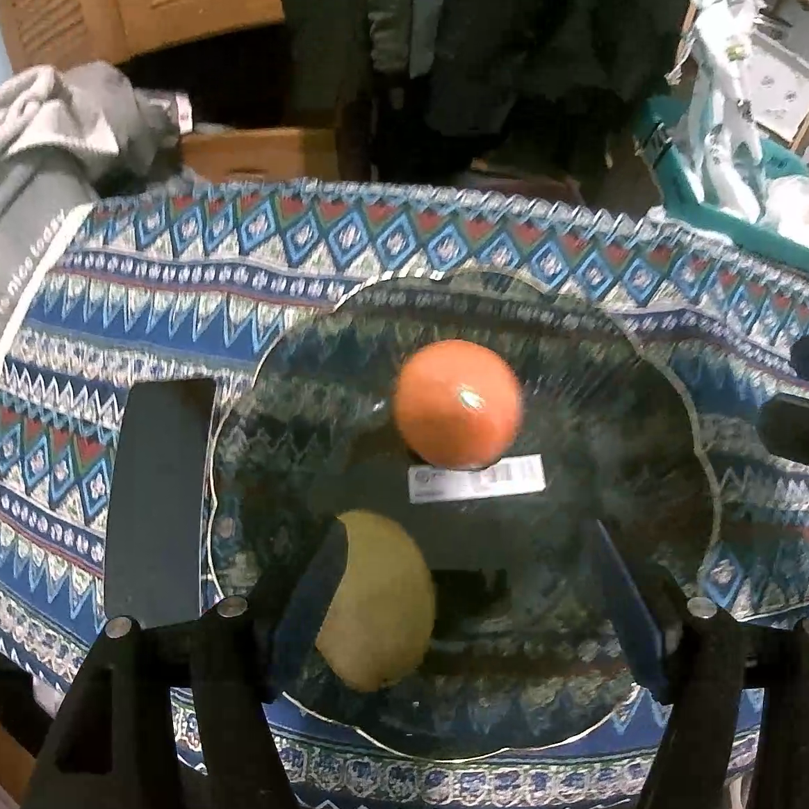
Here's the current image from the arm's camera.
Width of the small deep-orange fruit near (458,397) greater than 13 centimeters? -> No.
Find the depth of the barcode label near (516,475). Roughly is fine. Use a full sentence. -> Relative to the camera, the barcode label near (516,475) sits at a depth of 24 centimeters.
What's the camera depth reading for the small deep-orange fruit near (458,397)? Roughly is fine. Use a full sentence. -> The small deep-orange fruit near (458,397) sits 18 centimeters from the camera.
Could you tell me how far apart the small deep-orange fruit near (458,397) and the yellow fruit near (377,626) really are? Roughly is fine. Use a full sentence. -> From the small deep-orange fruit near (458,397) to the yellow fruit near (377,626) it is 10 centimeters.
